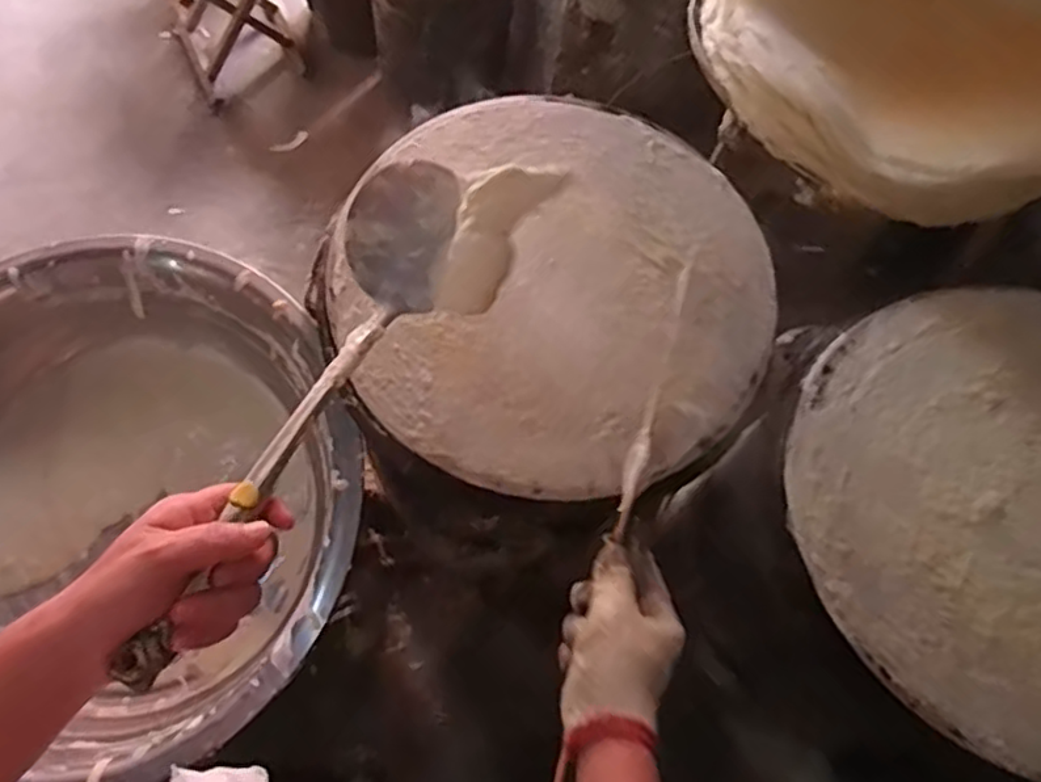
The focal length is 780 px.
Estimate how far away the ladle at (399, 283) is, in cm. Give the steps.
Edges: (430, 162), (151, 685)
Actual size ≈ 34.8 cm
Size in pixels = √((430 − 151)² + (685 − 162)²) = 593 px
Depth = focal length × actual size ÷ size in pixels = 780 × 34.8 ÷ 593 = 45.8 cm
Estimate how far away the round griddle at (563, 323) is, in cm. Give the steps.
Edges: (352, 375), (763, 375)
Actual size ≈ 36.6 cm
Size in pixels = 763 − 352 = 411 px
Depth = focal length × actual size ÷ size in pixels = 780 × 36.6 ÷ 411 = 69.5 cm
